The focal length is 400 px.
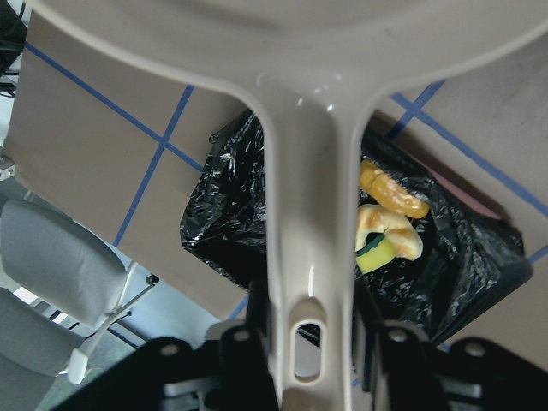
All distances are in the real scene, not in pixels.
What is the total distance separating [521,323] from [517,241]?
12.9 centimetres

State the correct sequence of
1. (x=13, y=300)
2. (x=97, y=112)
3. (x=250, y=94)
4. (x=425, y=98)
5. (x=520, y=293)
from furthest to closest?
(x=13, y=300), (x=97, y=112), (x=520, y=293), (x=425, y=98), (x=250, y=94)

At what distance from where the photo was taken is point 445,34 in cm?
14.0

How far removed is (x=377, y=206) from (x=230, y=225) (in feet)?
0.631

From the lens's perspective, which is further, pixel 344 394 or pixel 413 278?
pixel 413 278

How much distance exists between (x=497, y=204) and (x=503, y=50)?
0.384m

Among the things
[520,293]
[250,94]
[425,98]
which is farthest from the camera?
[520,293]

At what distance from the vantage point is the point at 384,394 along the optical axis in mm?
87

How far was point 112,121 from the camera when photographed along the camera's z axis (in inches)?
22.99

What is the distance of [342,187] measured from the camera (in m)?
0.141

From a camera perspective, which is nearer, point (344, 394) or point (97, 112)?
point (344, 394)

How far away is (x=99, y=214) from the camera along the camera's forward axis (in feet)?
2.191

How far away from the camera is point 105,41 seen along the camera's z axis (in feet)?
0.396

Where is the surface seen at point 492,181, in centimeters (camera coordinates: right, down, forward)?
(24.6, -2.6, 45.4)

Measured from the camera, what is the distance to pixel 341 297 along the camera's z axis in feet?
0.453

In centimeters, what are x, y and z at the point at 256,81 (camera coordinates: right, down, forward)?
(-0.8, -4.4, 14.1)

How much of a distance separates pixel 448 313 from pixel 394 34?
426 mm

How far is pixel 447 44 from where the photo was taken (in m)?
0.138

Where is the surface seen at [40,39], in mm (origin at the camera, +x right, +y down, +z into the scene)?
(-340, -236, 564)

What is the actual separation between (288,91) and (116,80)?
19.28 inches

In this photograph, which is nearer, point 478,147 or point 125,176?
point 478,147

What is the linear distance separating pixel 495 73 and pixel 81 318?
61.14 inches

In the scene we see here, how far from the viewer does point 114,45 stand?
0.400ft
